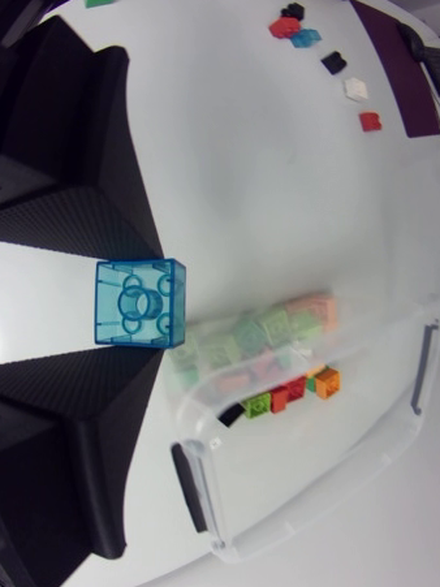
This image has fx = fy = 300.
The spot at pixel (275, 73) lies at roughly 30.3 centimetres from the camera.
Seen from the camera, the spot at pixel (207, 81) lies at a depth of 27.1 centimetres.
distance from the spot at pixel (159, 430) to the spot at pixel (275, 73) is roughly 46.8 centimetres
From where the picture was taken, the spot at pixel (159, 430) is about 31.7 centimetres away.
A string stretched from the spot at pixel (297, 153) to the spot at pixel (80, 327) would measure 32.1 centimetres.
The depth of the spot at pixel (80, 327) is 26.2 centimetres.
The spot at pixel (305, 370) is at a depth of 15.3 centimetres.
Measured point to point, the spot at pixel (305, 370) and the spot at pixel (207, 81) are 31.0 centimetres apart.
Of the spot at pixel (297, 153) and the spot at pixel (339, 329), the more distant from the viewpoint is the spot at pixel (297, 153).
